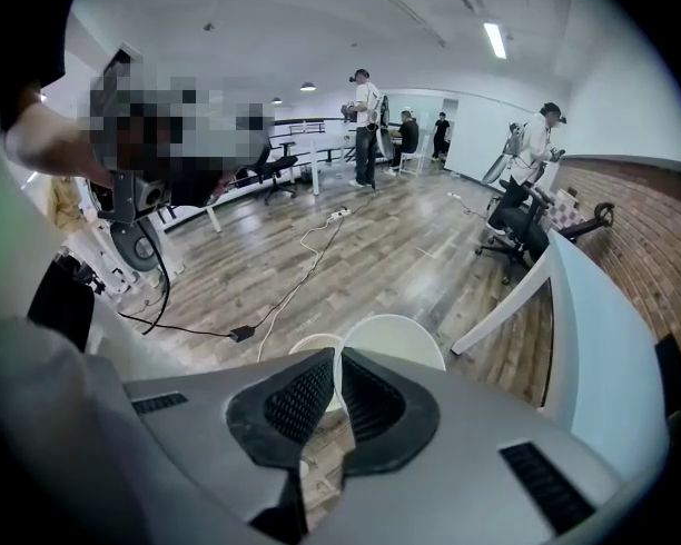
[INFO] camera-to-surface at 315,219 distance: 1.66 meters.
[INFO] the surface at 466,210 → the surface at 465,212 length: 0.13 meters.
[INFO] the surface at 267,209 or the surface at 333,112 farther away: The surface at 333,112.
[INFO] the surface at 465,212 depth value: 1.99 meters.
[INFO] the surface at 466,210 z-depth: 2.06 meters.
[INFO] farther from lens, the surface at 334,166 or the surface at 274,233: The surface at 334,166.
